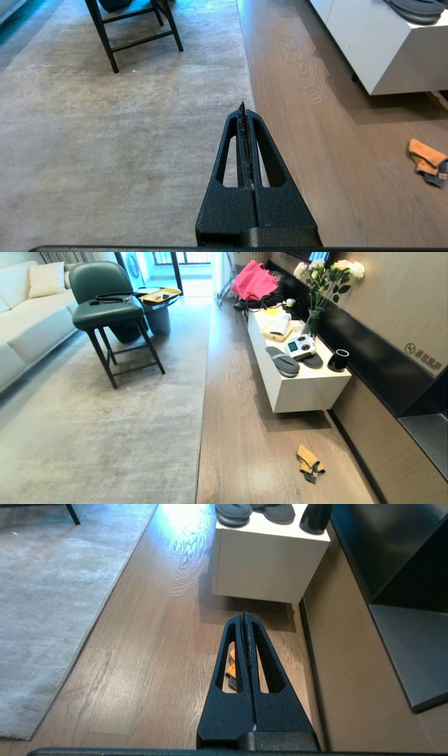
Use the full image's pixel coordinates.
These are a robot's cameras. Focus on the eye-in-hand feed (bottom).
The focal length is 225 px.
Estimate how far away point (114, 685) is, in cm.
78.9
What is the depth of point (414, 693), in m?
0.435
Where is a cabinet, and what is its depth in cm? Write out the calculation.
Pixel: (265, 570)
Edge pixels: (214, 544), (322, 557)
Size in the image = sqrt((322 - 214)**2 + (557 - 544)**2) = 109 px
Real size ~ 38.1 cm
Distance from the camera = focal length * real size / size in the image = 225 * 38.1 / 109 = 78.6 cm
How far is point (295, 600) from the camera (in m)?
0.943
